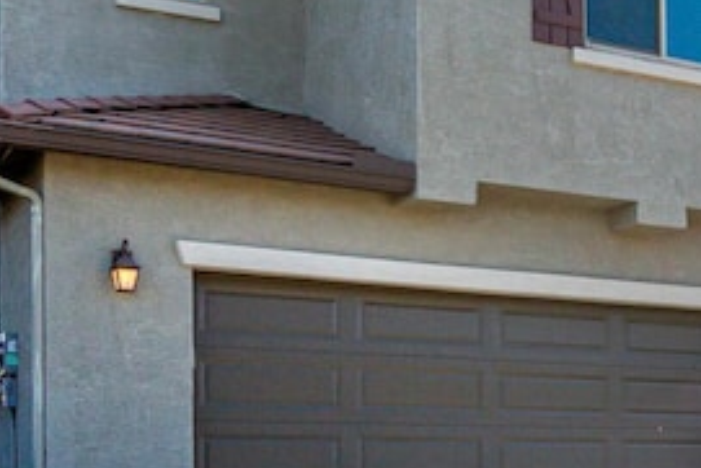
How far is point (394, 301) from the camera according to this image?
11.6 meters

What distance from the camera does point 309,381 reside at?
11.2 m

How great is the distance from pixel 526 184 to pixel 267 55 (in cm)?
295

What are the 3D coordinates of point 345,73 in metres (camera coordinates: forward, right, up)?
(12.51, -0.04, 1.35)

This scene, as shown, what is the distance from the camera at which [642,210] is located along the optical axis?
12.2 metres

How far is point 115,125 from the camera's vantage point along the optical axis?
33.8 feet

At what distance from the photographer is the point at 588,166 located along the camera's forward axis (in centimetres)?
1192

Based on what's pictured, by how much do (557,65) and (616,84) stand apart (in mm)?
624

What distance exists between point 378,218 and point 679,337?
3.35m

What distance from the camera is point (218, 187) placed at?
10705 millimetres

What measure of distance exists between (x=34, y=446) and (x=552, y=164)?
176 inches

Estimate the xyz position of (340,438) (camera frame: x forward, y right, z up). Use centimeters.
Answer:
(1129, -7, -152)

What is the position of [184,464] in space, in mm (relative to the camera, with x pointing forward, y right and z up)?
(10457, -1134, -1577)

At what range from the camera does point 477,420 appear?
39.1ft

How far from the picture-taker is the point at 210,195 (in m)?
10.7

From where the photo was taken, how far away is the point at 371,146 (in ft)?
38.9

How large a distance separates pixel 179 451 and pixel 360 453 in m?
1.58

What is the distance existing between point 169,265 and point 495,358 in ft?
9.82
